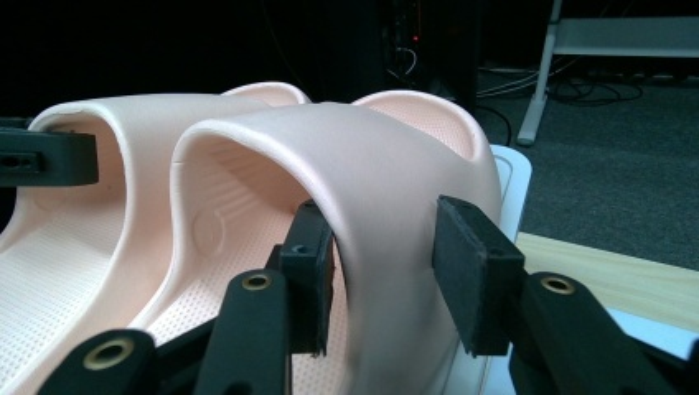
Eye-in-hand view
**Question:** From the camera, how far is pixel (345, 71) (cm)?
**Answer:** 161.1

**Question:** Okay, pixel (429, 33) versus pixel (320, 145): which one's closer to the camera?
**Answer:** pixel (320, 145)

**Question:** Calculate the distance from pixel (477, 265) to pixel (320, 145). Give it in cm.
**Answer:** 4.7

**Question:** Guess how far pixel (650, 102) is from the lens. Give it in cm.
**Answer:** 161.9

